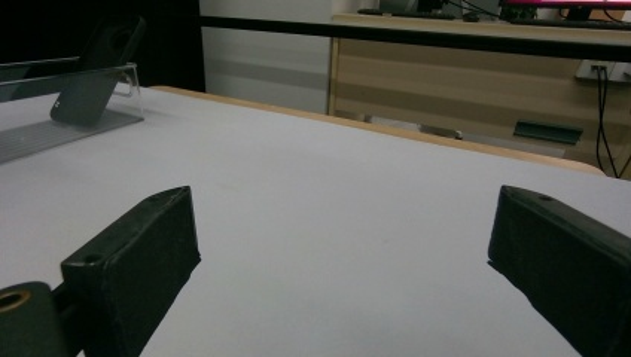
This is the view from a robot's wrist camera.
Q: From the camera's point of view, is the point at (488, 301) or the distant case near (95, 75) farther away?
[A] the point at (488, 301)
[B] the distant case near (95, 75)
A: B
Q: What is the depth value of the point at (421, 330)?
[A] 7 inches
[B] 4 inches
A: A
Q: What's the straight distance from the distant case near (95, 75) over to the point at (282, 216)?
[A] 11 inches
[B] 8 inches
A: A
